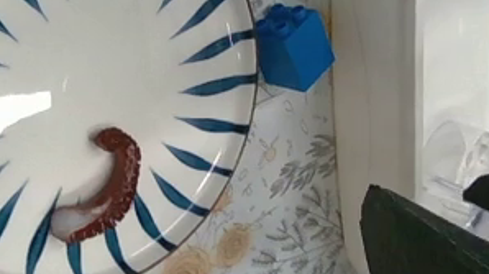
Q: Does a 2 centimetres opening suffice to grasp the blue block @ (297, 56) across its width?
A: No.
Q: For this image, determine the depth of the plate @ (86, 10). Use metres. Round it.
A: 0.31
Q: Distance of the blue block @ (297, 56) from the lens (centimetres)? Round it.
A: 37
